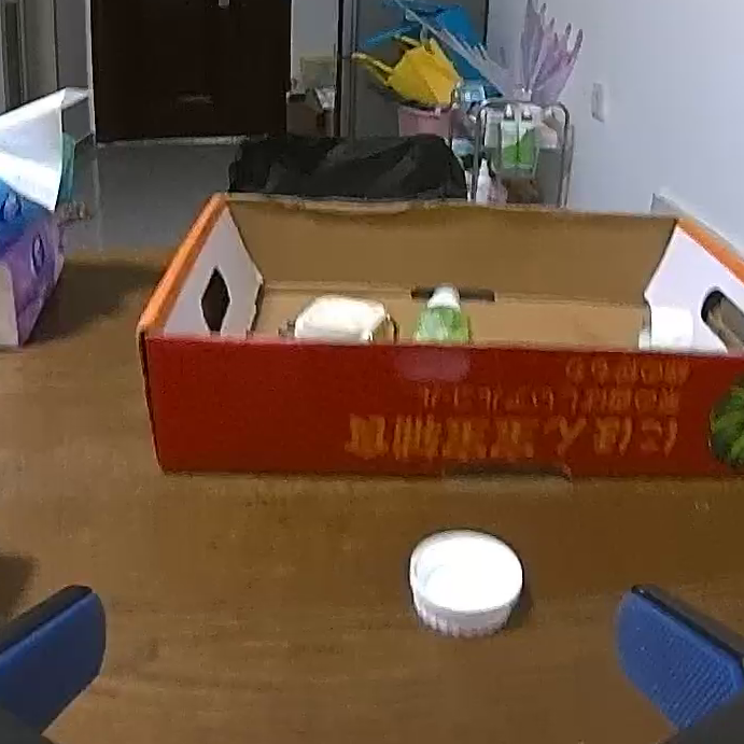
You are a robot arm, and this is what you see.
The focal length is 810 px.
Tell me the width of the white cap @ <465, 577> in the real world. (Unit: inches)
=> It measures about 1.6in.
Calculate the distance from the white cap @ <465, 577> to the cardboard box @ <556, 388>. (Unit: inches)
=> Approximately 3.9in.
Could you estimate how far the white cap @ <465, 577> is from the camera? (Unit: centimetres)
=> Maybe 28.4cm.
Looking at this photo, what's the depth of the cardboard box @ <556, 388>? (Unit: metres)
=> Its depth is about 0.339m.
